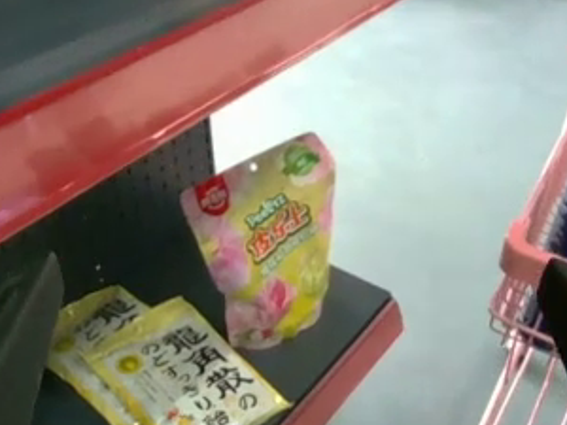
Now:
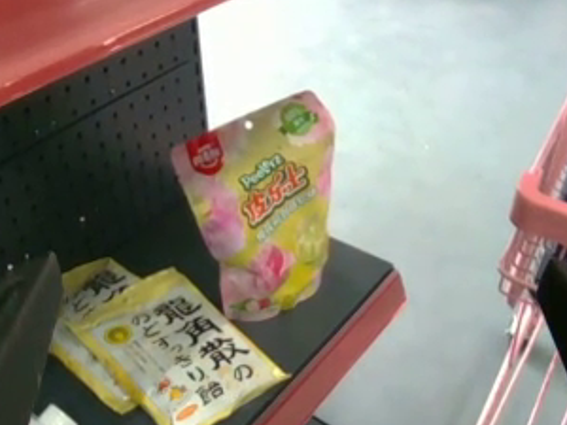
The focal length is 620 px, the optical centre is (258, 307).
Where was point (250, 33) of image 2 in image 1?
hidden
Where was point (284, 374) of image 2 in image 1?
[286, 403]
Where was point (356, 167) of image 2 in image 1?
[356, 180]
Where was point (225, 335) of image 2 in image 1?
[231, 364]
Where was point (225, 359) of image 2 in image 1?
[231, 389]
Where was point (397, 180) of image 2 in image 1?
[397, 193]
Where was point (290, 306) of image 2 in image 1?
[292, 335]
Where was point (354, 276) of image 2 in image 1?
[353, 304]
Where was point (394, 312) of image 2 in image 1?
[392, 340]
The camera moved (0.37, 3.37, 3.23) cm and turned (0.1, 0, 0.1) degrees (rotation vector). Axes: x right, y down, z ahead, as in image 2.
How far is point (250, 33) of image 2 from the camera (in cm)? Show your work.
Match in image 1: hidden, so can't triangulate
Depth by eye ≈ 258.1 cm
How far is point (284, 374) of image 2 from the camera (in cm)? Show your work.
Match in image 1: (286, 403)
Lens distortion: small
Without the rotation = (286, 403) rotated by (-0.1, 0, -0.1) degrees = (286, 404)
Disparity in y = 404 − 374 = 30 px
Pixels from centre = 404 − 307 = 97 px
Depth = (focal length × move down − pixels from centre × move ahead) ÷ disparity = (620 × 3.37 − 97 × 3.23) ÷ 30 = (2089.4 − 313.31) ÷ 30 = 1776.09 ÷ 30 = 59.2 cm
